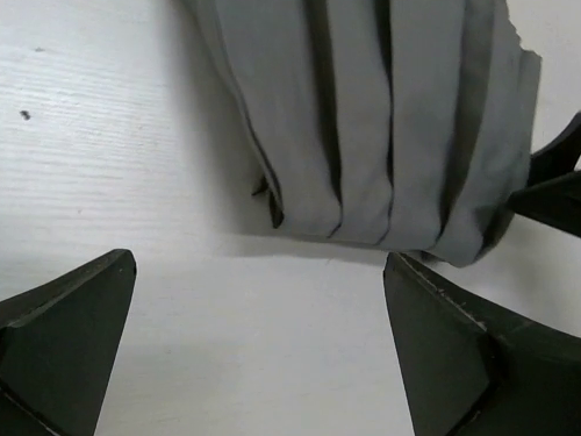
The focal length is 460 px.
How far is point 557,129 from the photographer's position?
54.9cm

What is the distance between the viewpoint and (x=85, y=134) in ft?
0.784

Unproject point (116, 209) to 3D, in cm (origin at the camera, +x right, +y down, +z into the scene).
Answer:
(-9.5, -0.4, 24.6)

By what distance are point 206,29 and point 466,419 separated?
0.227 meters

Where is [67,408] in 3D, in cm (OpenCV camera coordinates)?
(-5.1, 4.4, 10.3)

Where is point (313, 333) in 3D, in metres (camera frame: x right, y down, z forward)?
(0.016, 0.080, 0.320)

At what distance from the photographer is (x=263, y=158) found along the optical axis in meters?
0.246

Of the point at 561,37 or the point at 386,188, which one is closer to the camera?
the point at 386,188

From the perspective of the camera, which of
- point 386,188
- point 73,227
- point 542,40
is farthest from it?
point 542,40

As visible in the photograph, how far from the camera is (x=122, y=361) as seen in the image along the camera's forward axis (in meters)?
0.244

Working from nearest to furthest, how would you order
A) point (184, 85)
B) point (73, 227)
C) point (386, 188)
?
1. point (73, 227)
2. point (184, 85)
3. point (386, 188)

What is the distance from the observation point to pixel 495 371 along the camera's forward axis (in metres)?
0.076

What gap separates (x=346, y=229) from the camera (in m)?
0.286

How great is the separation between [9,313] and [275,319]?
0.734ft

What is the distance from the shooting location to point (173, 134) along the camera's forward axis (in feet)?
0.880

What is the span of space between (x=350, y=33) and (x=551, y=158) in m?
0.241

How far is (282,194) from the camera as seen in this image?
24.7 centimetres

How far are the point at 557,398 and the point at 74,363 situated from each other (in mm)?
98

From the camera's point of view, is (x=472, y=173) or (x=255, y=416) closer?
(x=255, y=416)

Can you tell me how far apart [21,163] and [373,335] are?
0.265m

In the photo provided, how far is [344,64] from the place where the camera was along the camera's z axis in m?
0.276

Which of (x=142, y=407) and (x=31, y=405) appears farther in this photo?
(x=142, y=407)

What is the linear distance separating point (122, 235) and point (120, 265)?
0.117 meters
